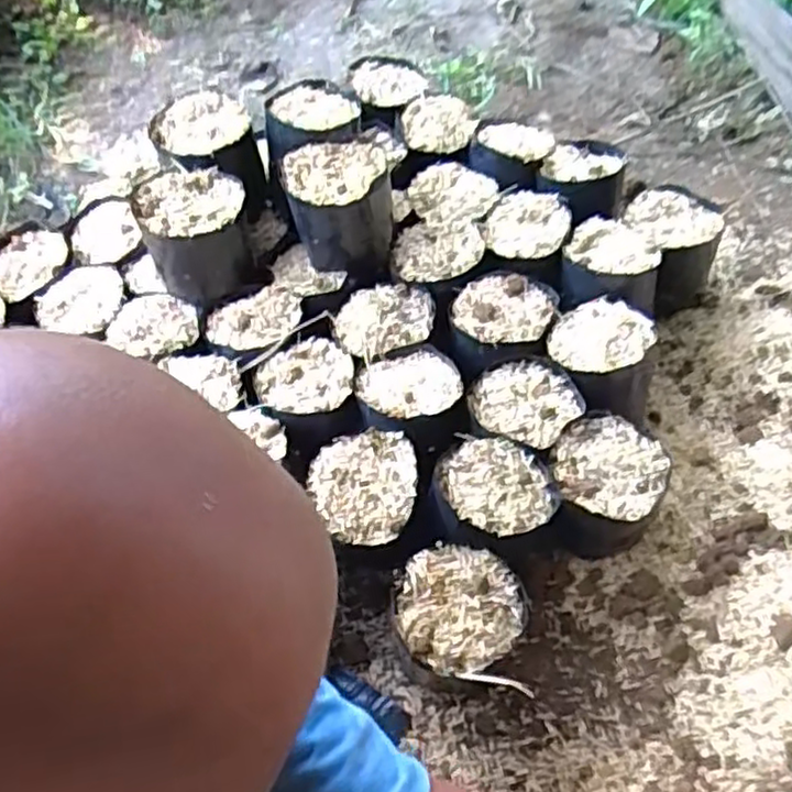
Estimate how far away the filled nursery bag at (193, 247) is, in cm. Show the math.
Edge pixels: (205, 168), (204, 310)
Actual size ≈ 13.3 cm
Apparent size = √((205 − 204)² + (310 − 168)²) = 142 px
Focal length ≈ 770 px
Depth = focal length × actual size / apparent size = 770 × 13.3 / 142 = 72.1 cm
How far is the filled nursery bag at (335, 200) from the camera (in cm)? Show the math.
Edge pixels: (359, 137), (359, 279)
Actual size ≈ 13.3 cm
Apparent size = 279 − 137 = 142 px
Depth = focal length × actual size / apparent size = 770 × 13.3 / 142 = 72.1 cm
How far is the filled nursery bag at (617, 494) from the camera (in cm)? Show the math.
Edge pixels: (603, 412), (603, 558)
Actual size ≈ 12.1 cm
Apparent size = 558 − 412 = 146 px
Depth = focal length × actual size / apparent size = 770 × 12.1 / 146 = 63.8 cm
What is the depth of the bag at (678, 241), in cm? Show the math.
Edge pixels: (669, 185), (669, 317)
Actual size ≈ 13.7 cm
Apparent size = 317 − 185 = 132 px
Depth = focal length × actual size / apparent size = 770 × 13.7 / 132 = 79.9 cm
